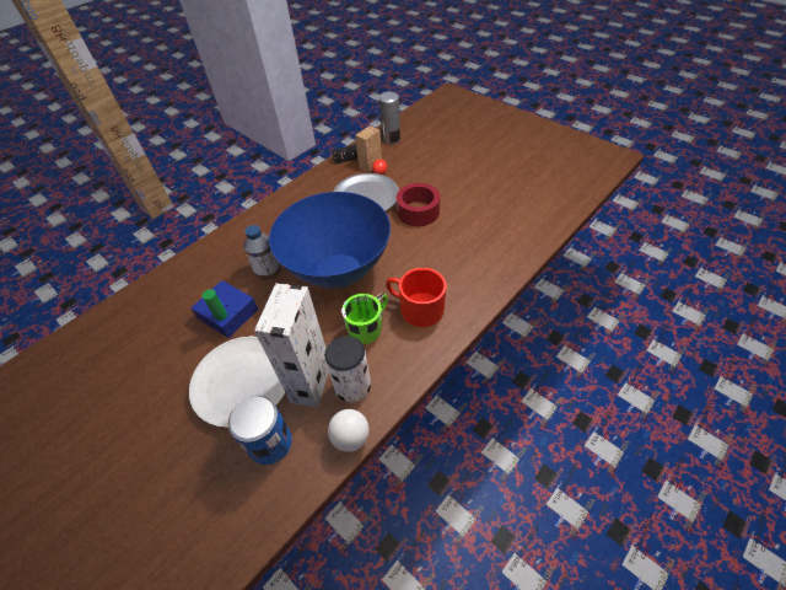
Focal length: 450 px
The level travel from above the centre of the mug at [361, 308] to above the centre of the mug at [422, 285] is 0.126 m.
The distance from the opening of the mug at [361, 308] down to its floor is 0.069 m.
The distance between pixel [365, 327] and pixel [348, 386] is 0.122 m.
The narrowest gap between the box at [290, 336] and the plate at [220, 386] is 0.009 m.
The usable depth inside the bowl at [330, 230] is 0.122 m.
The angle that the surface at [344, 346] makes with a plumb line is 90 deg.
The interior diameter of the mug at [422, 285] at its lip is 0.081 m.
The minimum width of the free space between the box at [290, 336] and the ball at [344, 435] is 0.051 m.
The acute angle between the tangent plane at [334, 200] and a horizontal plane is 71 deg.
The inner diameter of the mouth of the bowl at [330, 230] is 0.241 m.
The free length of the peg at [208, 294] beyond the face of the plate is 0.068 m.
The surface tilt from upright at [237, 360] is 89 deg.
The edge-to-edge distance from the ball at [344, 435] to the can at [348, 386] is 0.029 m.
